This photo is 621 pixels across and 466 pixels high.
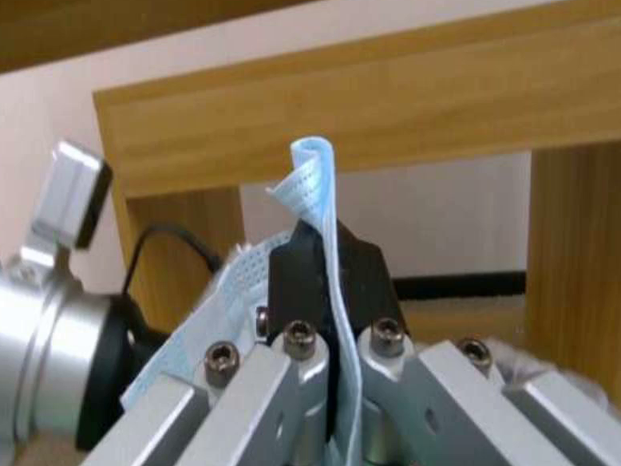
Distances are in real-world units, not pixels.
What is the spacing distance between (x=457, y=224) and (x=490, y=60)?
0.685 metres

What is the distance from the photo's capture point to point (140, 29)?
697 millimetres

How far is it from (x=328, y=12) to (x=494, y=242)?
0.581m

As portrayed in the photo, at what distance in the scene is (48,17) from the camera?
0.715 meters

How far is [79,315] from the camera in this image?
180 millimetres

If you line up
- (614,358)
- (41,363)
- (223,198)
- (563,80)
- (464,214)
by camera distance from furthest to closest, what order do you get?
1. (464,214)
2. (223,198)
3. (614,358)
4. (563,80)
5. (41,363)

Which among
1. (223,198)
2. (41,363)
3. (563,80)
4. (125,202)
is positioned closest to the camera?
(41,363)

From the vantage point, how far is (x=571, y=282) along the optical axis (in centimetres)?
58.6

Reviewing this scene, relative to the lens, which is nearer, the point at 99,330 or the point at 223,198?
the point at 99,330

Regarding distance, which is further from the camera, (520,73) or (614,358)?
(614,358)

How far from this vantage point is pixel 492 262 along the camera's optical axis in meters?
0.995

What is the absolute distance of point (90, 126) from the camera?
3.426ft

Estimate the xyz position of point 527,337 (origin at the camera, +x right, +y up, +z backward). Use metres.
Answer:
(0.374, -0.135, -0.692)

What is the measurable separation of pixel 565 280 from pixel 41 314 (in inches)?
26.19

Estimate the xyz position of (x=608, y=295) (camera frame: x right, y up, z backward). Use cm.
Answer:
(36.5, -5.8, -49.7)

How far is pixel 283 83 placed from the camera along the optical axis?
363mm

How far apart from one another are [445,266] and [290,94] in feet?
2.501

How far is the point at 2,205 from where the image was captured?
1166 mm

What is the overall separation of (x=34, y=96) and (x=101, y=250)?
384 mm

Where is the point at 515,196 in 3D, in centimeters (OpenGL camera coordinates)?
(48.4, 6.5, -94.9)

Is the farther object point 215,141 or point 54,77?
point 54,77

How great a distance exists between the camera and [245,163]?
38.3cm

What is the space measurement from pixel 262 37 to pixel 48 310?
0.849 m
